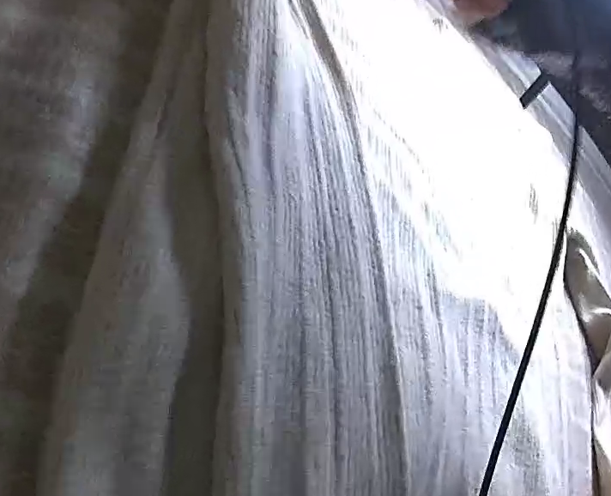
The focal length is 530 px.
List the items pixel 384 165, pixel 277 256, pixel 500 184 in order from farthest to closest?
pixel 500 184 > pixel 384 165 > pixel 277 256

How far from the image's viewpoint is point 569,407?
317mm

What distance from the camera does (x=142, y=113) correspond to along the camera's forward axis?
6.78 inches

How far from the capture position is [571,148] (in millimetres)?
637

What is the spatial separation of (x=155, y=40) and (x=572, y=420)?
1.079 ft

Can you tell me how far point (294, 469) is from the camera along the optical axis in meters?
0.146

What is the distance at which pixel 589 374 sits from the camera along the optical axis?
0.372 m

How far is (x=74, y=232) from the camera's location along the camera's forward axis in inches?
5.46

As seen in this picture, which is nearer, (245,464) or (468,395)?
(245,464)

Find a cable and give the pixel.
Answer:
[530, 345]

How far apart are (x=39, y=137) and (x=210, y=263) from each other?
66mm

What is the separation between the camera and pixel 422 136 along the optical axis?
30.1 cm

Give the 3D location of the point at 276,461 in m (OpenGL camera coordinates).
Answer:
(-0.007, -0.061, -0.142)

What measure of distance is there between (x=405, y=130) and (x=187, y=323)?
7.57 inches

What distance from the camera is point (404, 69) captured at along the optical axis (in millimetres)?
332

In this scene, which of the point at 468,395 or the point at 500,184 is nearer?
the point at 468,395

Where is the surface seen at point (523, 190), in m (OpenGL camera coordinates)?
(0.172, 0.053, -0.393)

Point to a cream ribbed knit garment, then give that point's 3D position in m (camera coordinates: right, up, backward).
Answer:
(323,257), at (0.007, -0.003, -0.192)

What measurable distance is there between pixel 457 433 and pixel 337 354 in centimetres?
8.0
